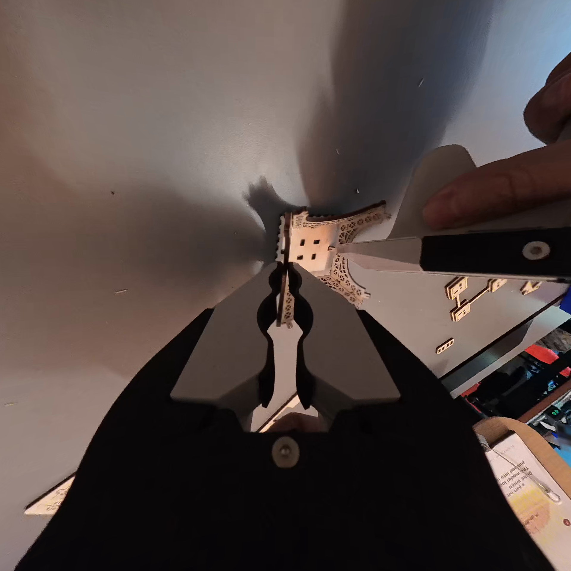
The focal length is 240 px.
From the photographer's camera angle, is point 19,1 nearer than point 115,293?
Yes

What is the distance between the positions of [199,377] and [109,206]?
93 millimetres

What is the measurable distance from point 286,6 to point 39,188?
125mm

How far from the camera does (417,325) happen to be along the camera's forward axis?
0.29 m

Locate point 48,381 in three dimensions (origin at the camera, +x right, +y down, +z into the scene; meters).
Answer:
(-0.141, 0.057, 0.142)

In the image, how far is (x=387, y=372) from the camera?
0.231 feet

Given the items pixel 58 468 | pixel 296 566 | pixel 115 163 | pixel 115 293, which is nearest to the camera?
pixel 296 566

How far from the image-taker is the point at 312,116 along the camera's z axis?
0.12m

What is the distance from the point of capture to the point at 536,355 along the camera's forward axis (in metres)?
2.54

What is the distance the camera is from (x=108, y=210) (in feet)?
0.36

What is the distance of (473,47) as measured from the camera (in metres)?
0.14

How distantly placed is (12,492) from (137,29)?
300 millimetres

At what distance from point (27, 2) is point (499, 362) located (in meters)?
0.76

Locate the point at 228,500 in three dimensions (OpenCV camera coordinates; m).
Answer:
(-0.010, 0.039, 0.043)

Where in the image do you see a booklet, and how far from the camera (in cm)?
(525,494), 29.0 cm

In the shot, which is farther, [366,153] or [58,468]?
[58,468]

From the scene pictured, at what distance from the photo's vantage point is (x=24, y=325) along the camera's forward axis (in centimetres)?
12.2

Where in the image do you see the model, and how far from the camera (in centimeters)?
(309,244), 15.7 centimeters

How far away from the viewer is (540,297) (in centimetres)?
40.8

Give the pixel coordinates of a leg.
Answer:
(286, 299)
